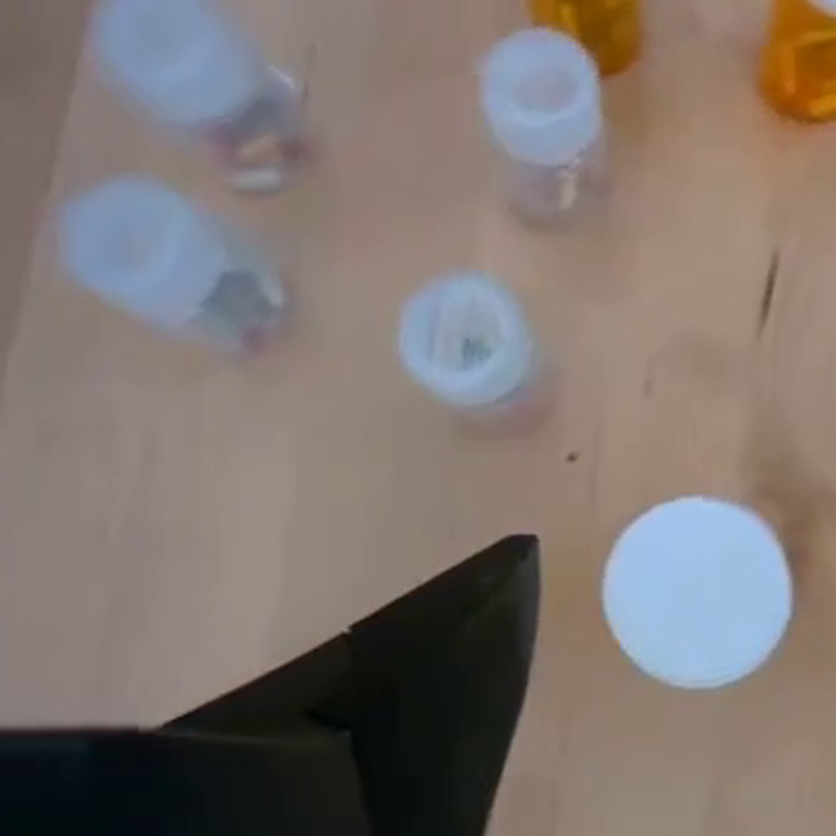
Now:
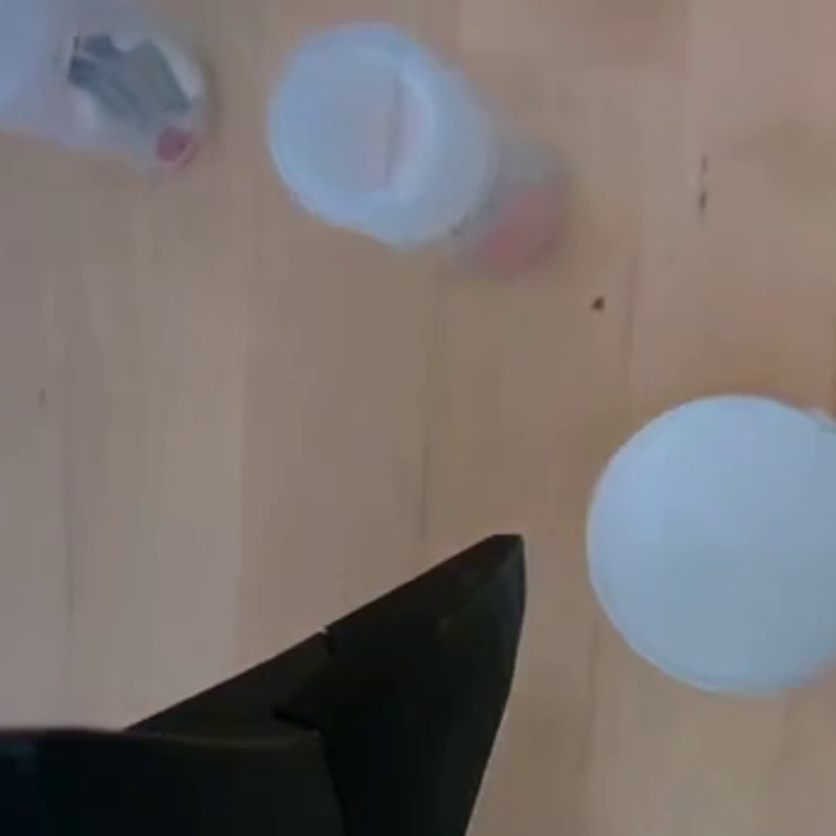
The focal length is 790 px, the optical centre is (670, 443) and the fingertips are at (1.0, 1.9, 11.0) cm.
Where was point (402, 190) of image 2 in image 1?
[477, 371]
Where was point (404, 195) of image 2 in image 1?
[479, 375]
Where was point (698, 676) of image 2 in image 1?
[671, 675]
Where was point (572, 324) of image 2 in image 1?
[554, 470]
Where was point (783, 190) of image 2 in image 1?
[700, 384]
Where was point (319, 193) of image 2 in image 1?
[428, 370]
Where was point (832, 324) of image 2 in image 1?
[735, 472]
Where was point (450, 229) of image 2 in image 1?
[497, 398]
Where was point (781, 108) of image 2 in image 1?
[698, 332]
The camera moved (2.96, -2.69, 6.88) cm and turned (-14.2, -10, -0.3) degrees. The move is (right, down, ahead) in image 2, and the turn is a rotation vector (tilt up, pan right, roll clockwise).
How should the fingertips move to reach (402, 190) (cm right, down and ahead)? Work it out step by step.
Same point in image 1: (477, 371)
Lens distortion: small
Corrected for the turn = (477, 371) rotated by (14.2, 10, 0.3) degrees = (614, 168)
Shift in x = 614 − 402 = 212 px
Pixels from centre = 614 − 670 = -56 px
Depth = (focal length × move right − pixels from centre × move ahead) / shift = (790 × 2.96 − (-56) × 6.88) / 212 = (2338.4 − (-385.28)) / 212 = 2723.68 / 212 = 12.8 cm
Right of the camera = (x − centre x) × depth / focal length = (402 − 670) × 12.8 / 790 = -4.3 cm
Down from the camera = (y − centre y) × depth / focal length = (190 − 443) × 12.8 / 790 = -4.1 cm
From the fingertips = (right, down, depth) − fingertips = (-4.3, -4.1, 12.8) − (1.0, 1.9, 11.0) = (-5.3, -6.0, 1.8) cm
Between the fingers? no
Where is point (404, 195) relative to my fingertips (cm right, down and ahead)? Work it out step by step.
Same point in image 1: (479, 375)
Lens distortion: small
Corrected for the turn = (479, 375) rotated by (14.2, 10, 0.3) degrees = (616, 173)
Shift in x = 616 − 404 = 212 px
Pixels from centre = 616 − 670 = -54 px
Depth = (focal length × move right − pixels from centre × move ahead) / shift = (790 × 2.96 − (-54) × 6.88) / 212 = (2338.4 − (-371.52)) / 212 = 2709.92 / 212 = 12.8 cm
Right of the camera = (x − centre x) × depth / focal length = (404 − 670) × 12.8 / 790 = -4.3 cm
Down from the camera = (y − centre y) × depth / focal length = (195 − 443) × 12.8 / 790 = -4.0 cm
From the fingertips = (right, down, depth) − fingertips = (-4.3, -4.0, 12.8) − (1.0, 1.9, 11.0) = (-5.3, -5.9, 1.8) cm
Between the fingers? no
